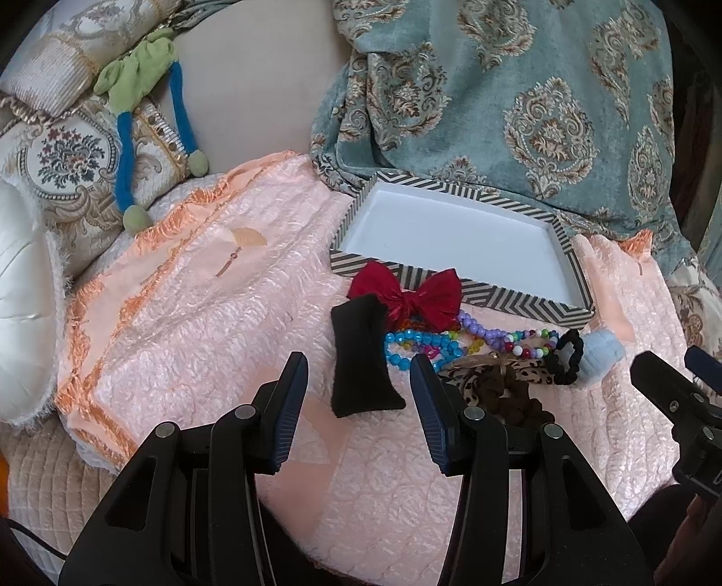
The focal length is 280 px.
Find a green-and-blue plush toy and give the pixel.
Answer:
(136, 90)

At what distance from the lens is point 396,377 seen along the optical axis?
0.236 meters

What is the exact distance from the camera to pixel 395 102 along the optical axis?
0.436 meters

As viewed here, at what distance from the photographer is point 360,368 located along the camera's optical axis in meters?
0.209

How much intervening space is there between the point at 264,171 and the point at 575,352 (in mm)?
580

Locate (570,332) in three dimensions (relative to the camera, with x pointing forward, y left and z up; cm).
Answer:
(21.2, -20.9, -3.6)

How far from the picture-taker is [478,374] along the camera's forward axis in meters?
0.218

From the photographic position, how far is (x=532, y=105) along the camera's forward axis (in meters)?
0.361

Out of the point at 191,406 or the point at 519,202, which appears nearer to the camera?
the point at 191,406

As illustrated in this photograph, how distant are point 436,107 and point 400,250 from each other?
0.299m

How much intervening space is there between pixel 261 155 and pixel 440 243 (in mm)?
515

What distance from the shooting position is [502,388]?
20.3 cm

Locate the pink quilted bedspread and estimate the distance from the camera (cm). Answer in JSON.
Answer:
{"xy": [203, 325], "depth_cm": 23.9}

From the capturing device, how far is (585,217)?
16.53 inches

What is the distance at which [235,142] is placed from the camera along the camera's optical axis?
59.4 cm

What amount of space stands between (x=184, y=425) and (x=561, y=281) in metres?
0.484

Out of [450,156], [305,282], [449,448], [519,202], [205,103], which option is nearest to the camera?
[449,448]

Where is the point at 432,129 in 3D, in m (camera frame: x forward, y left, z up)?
(0.439, -0.141, 0.310)

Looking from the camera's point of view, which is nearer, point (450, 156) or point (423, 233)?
point (423, 233)
